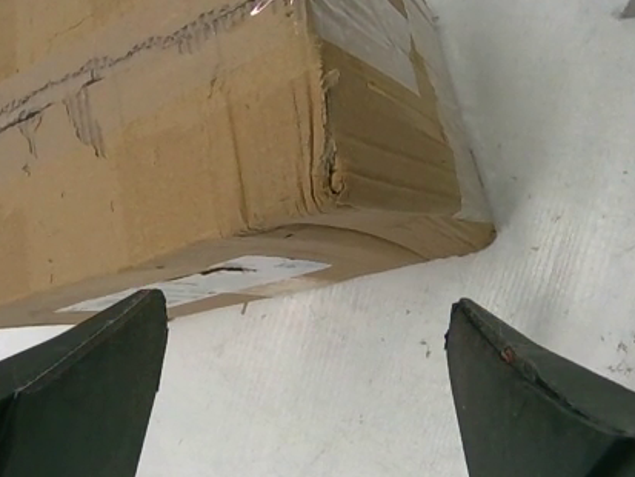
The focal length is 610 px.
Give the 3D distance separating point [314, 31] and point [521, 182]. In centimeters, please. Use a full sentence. Point [314, 31] and point [521, 182] are 17.9cm apart.
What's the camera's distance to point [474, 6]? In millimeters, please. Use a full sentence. In this image, the depth of point [474, 6] is roughly 346mm.
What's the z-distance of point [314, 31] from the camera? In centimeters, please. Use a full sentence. Measured from the camera, point [314, 31] is 18.9cm away.
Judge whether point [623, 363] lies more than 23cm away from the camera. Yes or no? Yes
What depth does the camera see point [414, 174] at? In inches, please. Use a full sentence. The range from the camera to point [414, 174] is 8.9in.
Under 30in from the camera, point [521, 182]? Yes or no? Yes
